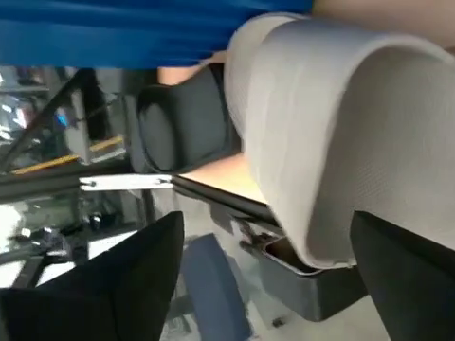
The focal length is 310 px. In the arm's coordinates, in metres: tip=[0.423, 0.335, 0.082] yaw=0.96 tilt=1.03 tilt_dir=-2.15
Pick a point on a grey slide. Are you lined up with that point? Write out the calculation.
Grey slide: pixel (389, 129)
Spot straight below the gripper: (404, 179)
Gap right in the picture ~ -0.012 m
Gap up in the picture ~ 0.022 m
Picture right, in the arm's axes = (cos(yaw), sin(yaw)) = (cos(0.96), sin(0.96)) = (0.574, 0.819)
Picture up, in the arm's axes = (-sin(yaw), cos(yaw)) = (-0.819, 0.574)
Move = gap right * picture right + gap up * picture up = -0.012 * (0.574, 0.819) + 0.022 * (-0.819, 0.574) = (-0.025, 0.003) m
Target = tip + move = (0.423, 0.335) + (-0.025, 0.003) = (0.398, 0.338) m
Distance to move = sqrt((-0.025)**2 + 0.003**2) = 0.025 m
Lined up (within 0.02 m)? 0.025 >= 0.02, so no
